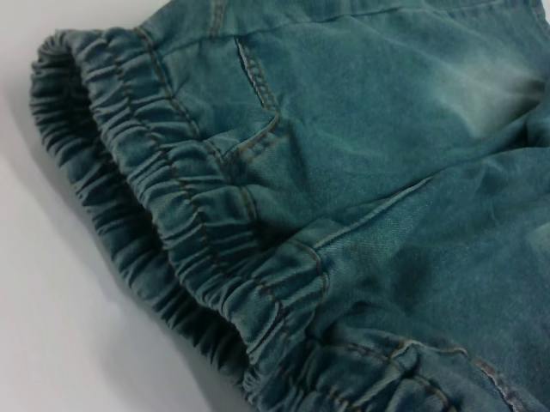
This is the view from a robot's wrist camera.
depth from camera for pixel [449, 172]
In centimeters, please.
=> roughly 30.3 cm
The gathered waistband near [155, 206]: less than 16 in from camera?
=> yes
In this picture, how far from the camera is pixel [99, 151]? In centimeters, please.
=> roughly 23.0 cm
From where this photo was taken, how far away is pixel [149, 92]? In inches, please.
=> roughly 9.1 in
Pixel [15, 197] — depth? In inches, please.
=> roughly 8.7 in
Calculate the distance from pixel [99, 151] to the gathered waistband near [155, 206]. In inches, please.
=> roughly 1.6 in
